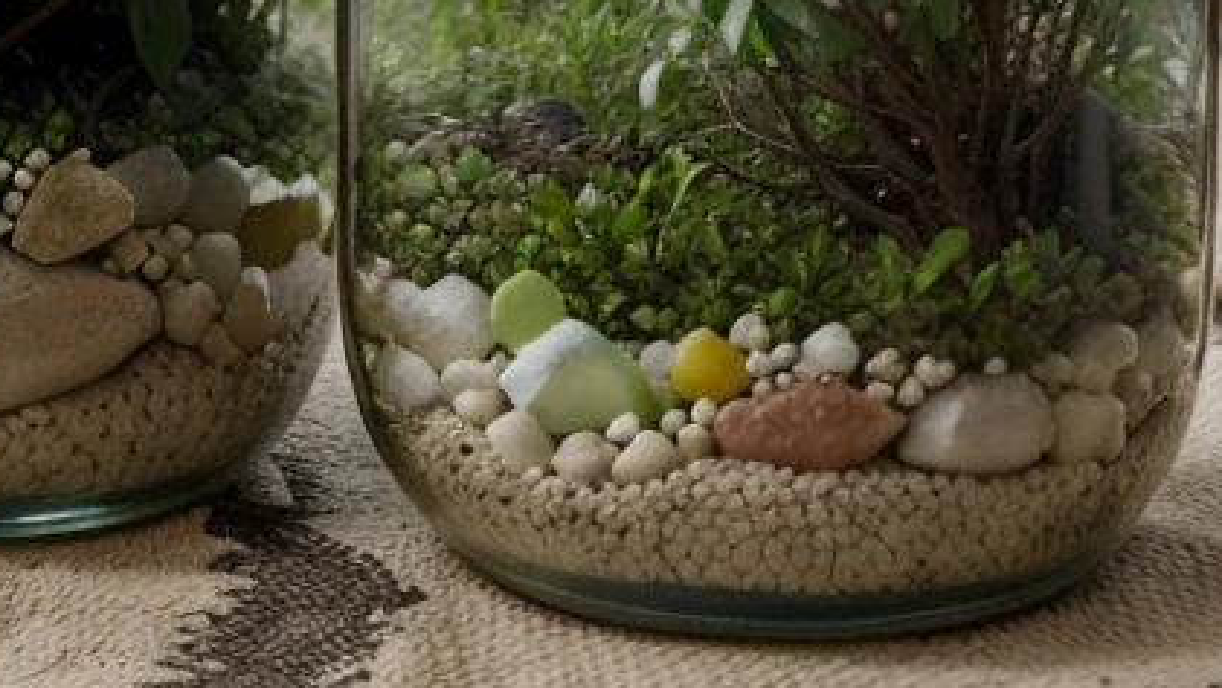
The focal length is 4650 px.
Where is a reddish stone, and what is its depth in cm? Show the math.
Position in the image: (808, 425)
Edge pixels: (718, 428), (901, 422)
Size in the image = √((901 - 718)² + (428 - 422)²) = 183 px
Actual size ≈ 3.2 cm
Depth = focal length · actual size / size in the image = 4650 · 3.2 / 183 = 81.3 cm
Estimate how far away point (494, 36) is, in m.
0.869
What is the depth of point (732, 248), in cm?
82.9
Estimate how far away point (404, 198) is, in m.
0.867
